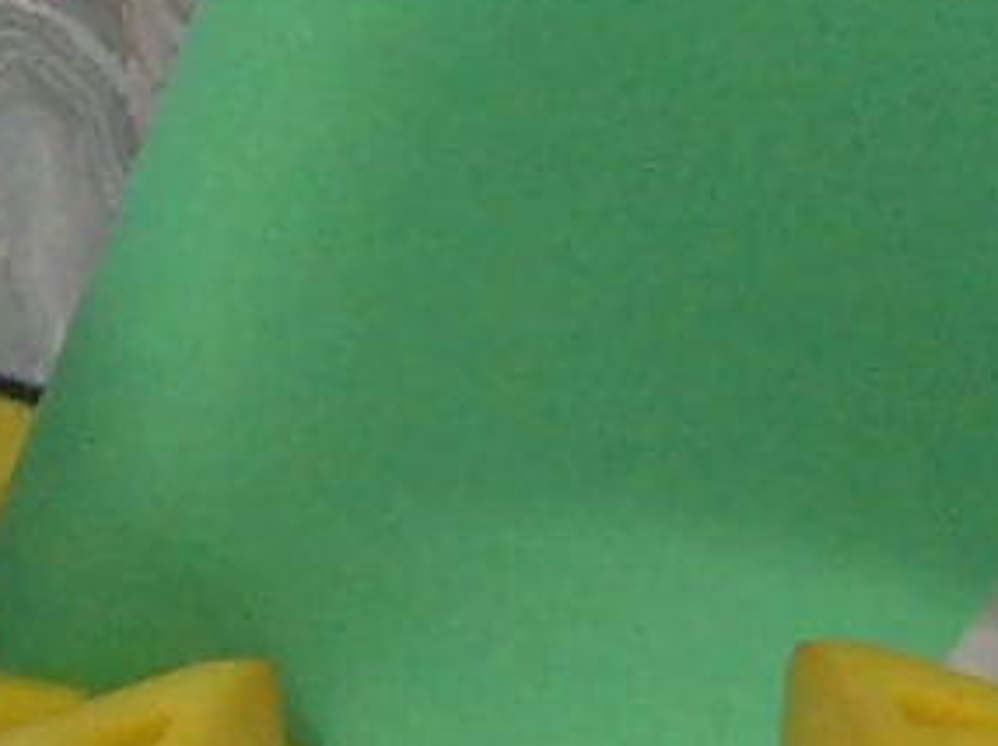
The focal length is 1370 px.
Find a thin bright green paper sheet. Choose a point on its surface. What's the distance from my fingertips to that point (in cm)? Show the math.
Where the fingertips would meet: at (535, 719), depth ≈ 9.3 cm
Thin bright green paper sheet: at (642, 260), depth ≈ 11.2 cm
Ahead = object depth - fingertip depth = 11.2 - 9.3 = 1.9 cm
Right of the fingertips ≈ 0.9 cm
Down from the fingertips ≈ -3.1 cm
Total distance = √(ahead² + right² + down²) = √(1.9² + 0.9² + (-3.1)²) = 3.7 cm
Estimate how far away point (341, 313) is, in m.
0.114
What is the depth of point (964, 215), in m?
0.110
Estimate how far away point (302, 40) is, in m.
0.111
